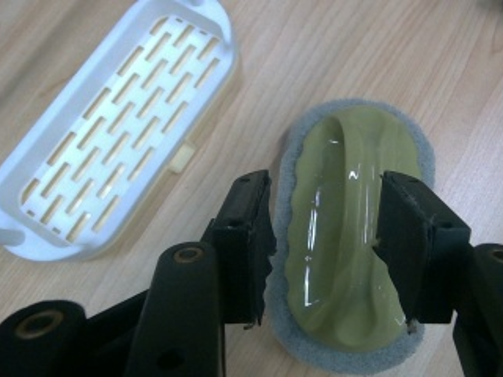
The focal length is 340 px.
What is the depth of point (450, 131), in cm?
19.4
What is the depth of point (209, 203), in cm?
19.1
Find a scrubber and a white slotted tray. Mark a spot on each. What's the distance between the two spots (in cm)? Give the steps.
Scrubber: pixel (337, 316), depth ≈ 14.1 cm
White slotted tray: pixel (79, 170), depth ≈ 18.5 cm
Difference in the image plane ≈ 14.9 cm
Depth difference = 18.5 - 14.1 = 4.4 cm
Distance = √(difference in the image plane² + depth difference²) = √(14.9² + 4.4²) = 15.5 cm
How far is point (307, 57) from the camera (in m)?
0.21
